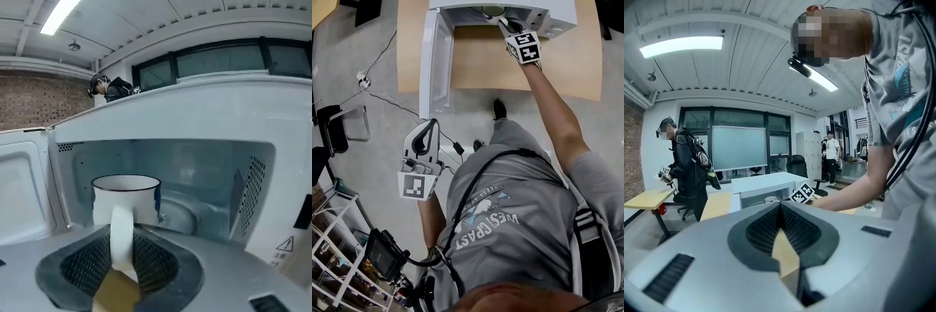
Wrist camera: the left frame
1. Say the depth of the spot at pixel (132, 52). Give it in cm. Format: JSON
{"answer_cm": 217}
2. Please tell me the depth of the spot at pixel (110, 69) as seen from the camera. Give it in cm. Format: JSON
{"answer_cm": 259}
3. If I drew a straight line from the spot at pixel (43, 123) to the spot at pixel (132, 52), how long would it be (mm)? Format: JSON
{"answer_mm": 2350}
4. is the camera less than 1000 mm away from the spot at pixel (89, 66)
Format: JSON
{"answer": false}
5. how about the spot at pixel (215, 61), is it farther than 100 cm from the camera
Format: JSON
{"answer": true}
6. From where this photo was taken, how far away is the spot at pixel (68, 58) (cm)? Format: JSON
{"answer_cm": 205}
